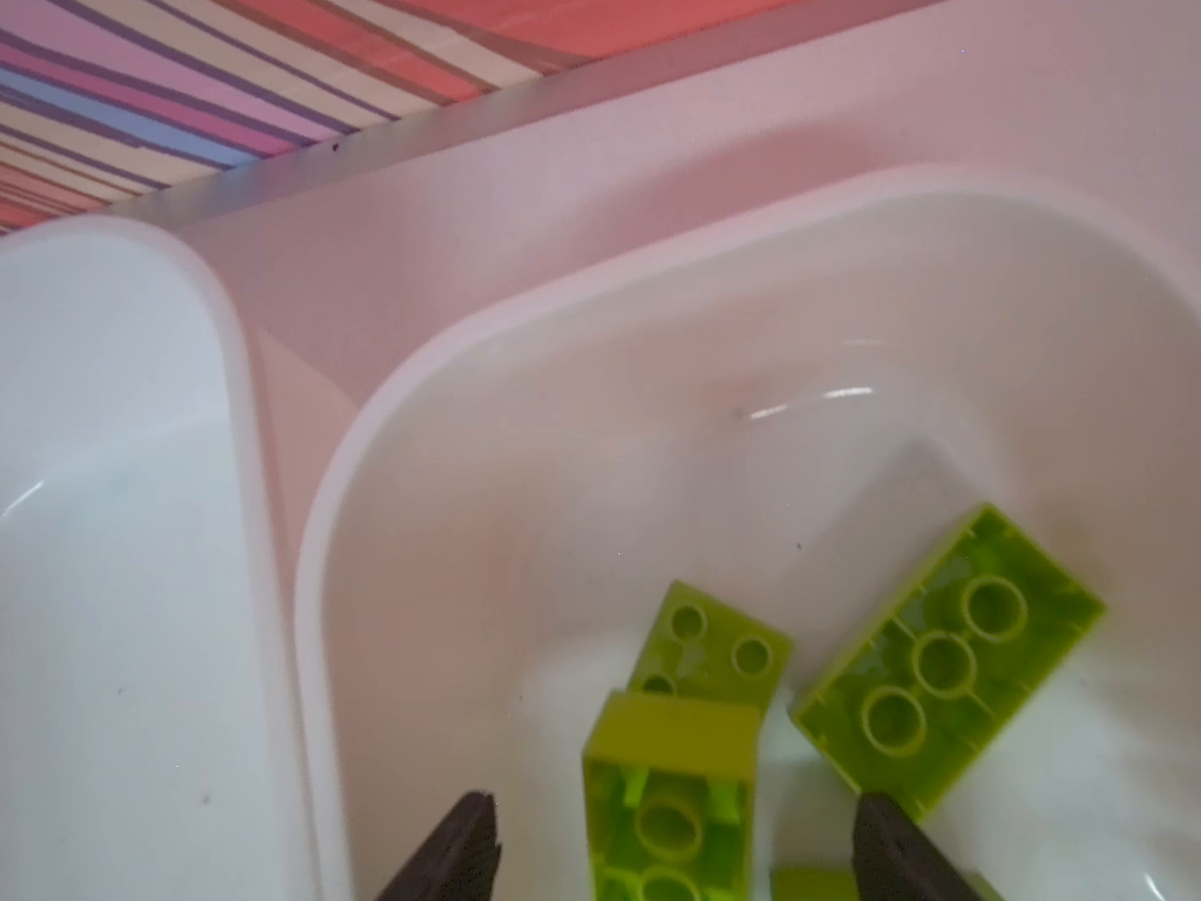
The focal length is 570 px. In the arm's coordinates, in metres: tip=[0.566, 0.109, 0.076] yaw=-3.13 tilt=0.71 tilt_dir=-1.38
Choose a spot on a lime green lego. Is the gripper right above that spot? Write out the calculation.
Lime green lego: pixel (672, 839)
Going straight down, the gripper lands at: (670, 805)
Error right in the picture ≈ 0.000 m
Error up in the picture ≈ -0.006 m
Picture right, in the arm's axes = (cos(yaw), sin(yaw)) = (cos(-3.13), sin(-3.13)) = (-1.000, -0.012)
Picture up, in the arm's axes = (-sin(yaw), cos(yaw)) = (0.012, -1.000)
Move = error right · picture right + error up · picture up = 0.000 · (-1.000, -0.012) + (-0.006) · (0.012, -1.000) = (0.000, 0.006) m
New position = tip + move = (0.566, 0.109) + (0.000, 0.006) = (0.566, 0.115) m
Distance to move = √(0.000² + 0.006²) = 0.006 m
Lined up (within 0.02 m)? 0.006 < 0.02, so yes
